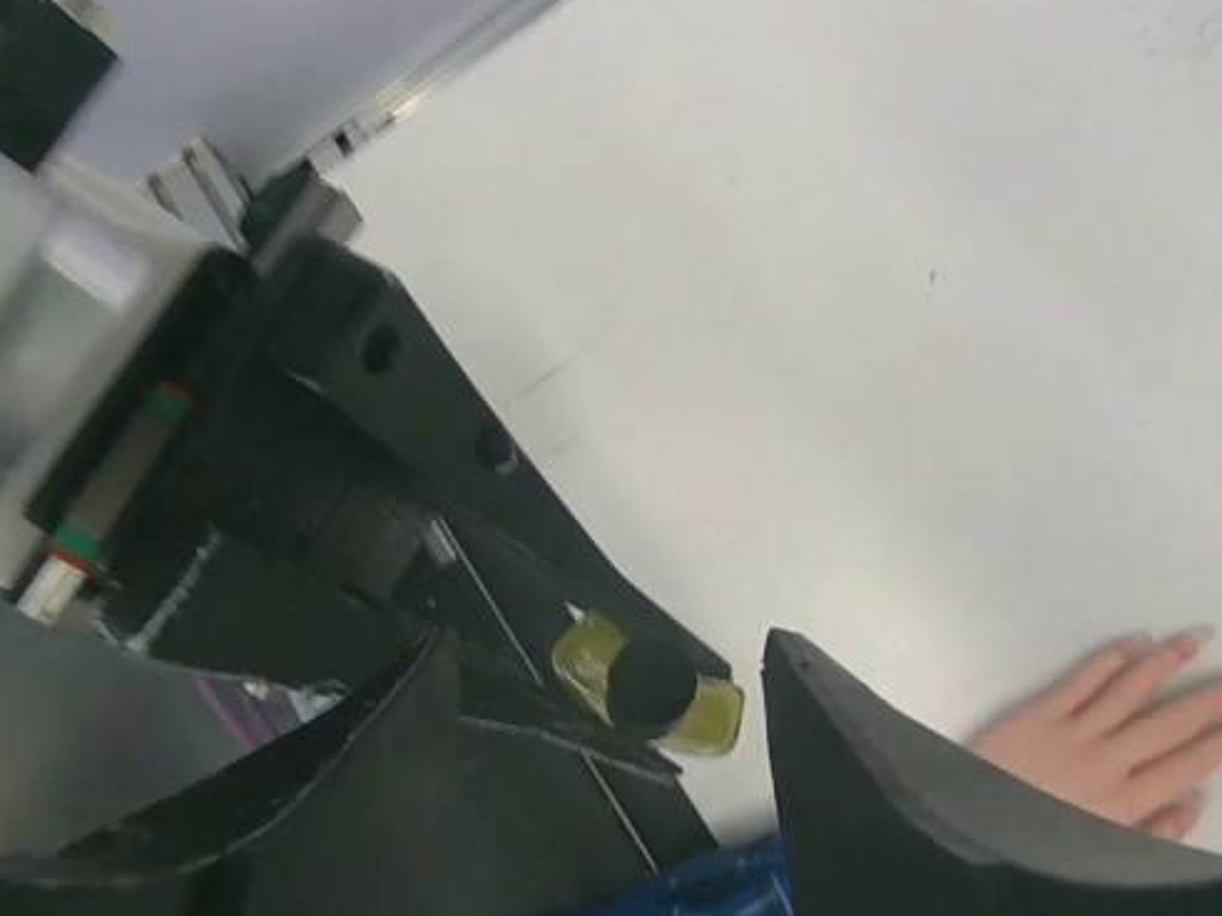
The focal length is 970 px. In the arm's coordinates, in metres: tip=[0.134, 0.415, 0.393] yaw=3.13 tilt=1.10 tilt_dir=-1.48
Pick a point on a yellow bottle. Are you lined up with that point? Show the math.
Yellow bottle: at (640, 683)
Spot straight below the gripper: (656, 667)
Gap right in the picture ≈ -0.003 m
Gap up in the picture ≈ -0.004 m
Picture right, in the arm's axes = (cos(yaw), sin(yaw)) = (cos(3.13), sin(3.13)) = (-1.000, 0.012)
Picture up, in the arm's axes = (-sin(yaw), cos(yaw)) = (-0.012, -1.000)
Move = gap right × picture right + gap up × picture up = -0.003 × (-1.000, 0.012) + (-0.004) × (-0.012, -1.000) = (0.003, 0.004) m
New position = tip + move = (0.134, 0.415) + (0.003, 0.004) = (0.137, 0.419) m
Length of the move = √(0.003² + 0.004²) = 0.005 m
Lined up (within 0.02 m)? 0.005 < 0.02, so yes
